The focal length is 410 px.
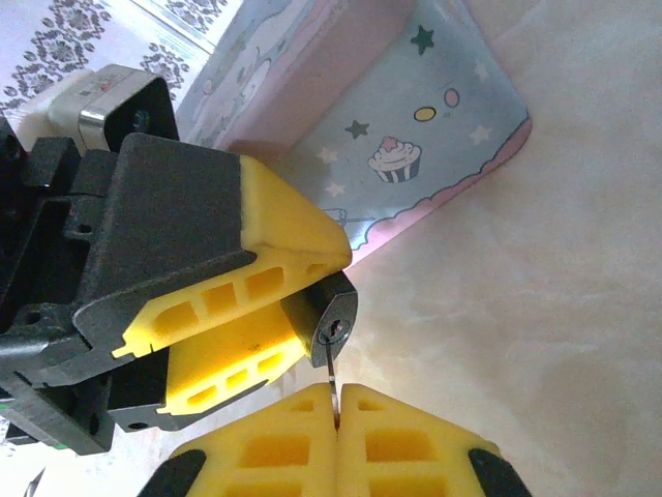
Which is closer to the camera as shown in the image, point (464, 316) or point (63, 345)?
point (63, 345)

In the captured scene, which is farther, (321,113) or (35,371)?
(321,113)

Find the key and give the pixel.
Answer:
(331, 375)

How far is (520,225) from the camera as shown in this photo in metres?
0.120

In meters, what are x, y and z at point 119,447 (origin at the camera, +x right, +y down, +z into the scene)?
(-0.174, 0.160, 0.331)

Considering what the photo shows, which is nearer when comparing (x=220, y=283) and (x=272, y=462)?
(x=272, y=462)

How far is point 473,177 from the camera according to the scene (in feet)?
0.447

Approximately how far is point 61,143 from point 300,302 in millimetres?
75

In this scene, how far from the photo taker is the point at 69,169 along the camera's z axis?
104mm

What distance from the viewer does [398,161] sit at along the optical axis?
4.98 inches

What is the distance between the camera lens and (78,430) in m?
0.104

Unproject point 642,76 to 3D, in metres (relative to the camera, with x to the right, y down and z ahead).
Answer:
(0.084, -0.047, 0.108)

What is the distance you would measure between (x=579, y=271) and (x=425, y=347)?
0.165 ft

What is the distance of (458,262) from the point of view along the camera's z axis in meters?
0.133

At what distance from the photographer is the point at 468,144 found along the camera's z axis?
0.406 ft

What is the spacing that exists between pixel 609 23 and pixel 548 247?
0.073 metres

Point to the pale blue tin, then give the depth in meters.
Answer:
[424, 155], 0.126 meters

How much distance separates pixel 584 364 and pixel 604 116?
69 mm

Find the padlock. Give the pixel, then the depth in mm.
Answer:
(333, 309), 114 mm

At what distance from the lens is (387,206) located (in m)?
0.144
